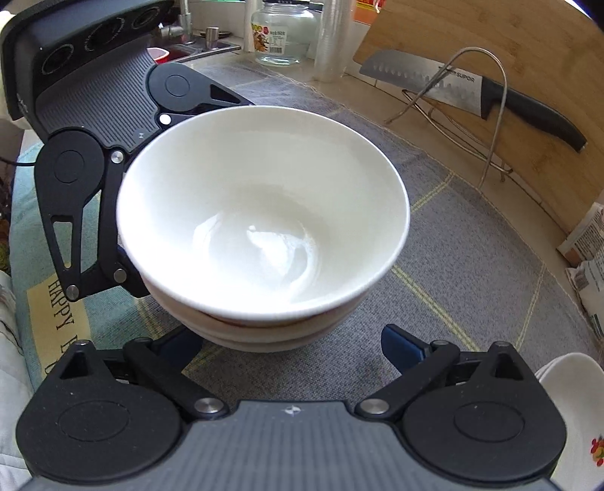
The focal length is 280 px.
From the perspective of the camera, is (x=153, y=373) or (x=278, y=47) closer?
(x=153, y=373)

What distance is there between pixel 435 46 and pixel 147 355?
38.9 centimetres

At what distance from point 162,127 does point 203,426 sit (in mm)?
157

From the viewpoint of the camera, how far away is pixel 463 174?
0.899ft

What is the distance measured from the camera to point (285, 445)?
44 mm

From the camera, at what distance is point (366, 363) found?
152mm

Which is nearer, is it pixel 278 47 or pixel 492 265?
pixel 492 265

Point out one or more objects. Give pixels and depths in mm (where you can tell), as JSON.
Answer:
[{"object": "glass jar", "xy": [283, 34]}, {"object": "bamboo board", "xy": [529, 49]}, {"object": "black-handled cleaver", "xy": [471, 90], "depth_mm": 215}, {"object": "wire rack", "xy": [487, 125]}]

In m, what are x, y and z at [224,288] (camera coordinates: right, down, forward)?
(-0.030, 0.014, 0.122)

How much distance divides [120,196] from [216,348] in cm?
10.0

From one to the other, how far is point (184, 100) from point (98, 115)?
0.187ft

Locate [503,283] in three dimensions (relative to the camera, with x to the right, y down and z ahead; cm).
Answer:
(18.5, 2.3, 19.4)

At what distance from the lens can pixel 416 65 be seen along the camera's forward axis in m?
0.253

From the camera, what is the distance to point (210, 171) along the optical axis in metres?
0.121

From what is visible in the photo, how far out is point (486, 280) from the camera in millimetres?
194

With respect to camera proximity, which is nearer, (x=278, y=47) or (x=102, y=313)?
(x=102, y=313)

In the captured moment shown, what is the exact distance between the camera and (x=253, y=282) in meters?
0.130

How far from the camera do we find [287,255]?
0.138 metres
